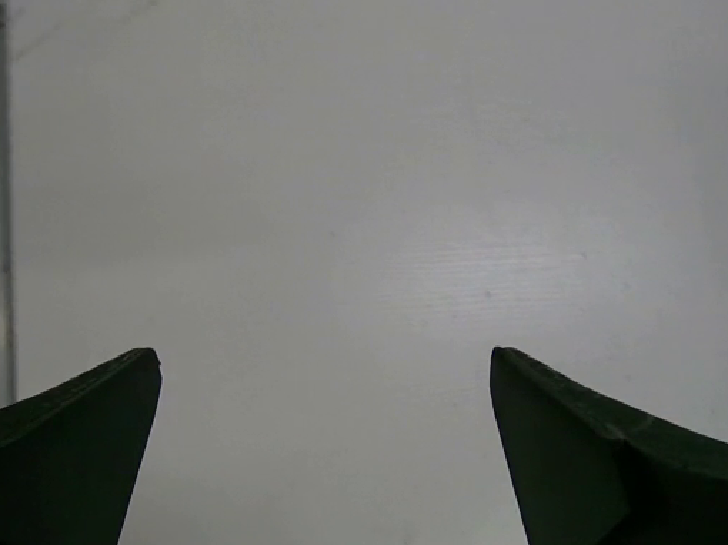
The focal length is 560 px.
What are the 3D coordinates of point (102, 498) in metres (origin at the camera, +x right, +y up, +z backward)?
(-0.055, -0.048, -0.112)

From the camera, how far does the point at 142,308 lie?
1.379 ft

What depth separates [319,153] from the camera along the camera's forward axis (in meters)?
0.457

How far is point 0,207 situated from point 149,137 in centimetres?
13.2

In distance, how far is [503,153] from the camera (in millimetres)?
474

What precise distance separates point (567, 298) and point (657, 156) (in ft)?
0.498

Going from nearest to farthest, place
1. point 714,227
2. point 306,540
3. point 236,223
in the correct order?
1. point 306,540
2. point 236,223
3. point 714,227

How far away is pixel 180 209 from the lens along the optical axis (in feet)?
1.435

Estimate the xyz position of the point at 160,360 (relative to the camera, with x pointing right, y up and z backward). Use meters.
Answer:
(-0.154, -0.067, -0.414)

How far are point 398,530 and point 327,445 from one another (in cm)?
8.2

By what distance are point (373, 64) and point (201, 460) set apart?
1.137 ft

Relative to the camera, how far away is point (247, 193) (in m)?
0.445

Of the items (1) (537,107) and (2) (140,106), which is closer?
(2) (140,106)

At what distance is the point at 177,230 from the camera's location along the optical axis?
434 mm

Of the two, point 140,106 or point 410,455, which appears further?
point 140,106

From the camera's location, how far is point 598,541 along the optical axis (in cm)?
8.8

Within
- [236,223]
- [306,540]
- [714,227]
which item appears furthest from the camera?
[714,227]

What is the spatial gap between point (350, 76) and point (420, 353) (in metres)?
0.236

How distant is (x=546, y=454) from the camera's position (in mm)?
110

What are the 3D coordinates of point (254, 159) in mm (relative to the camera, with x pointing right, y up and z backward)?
(-88, 91, -451)

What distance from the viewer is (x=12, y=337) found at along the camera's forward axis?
0.410m

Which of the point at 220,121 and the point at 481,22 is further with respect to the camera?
the point at 481,22

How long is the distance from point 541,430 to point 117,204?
40.3cm
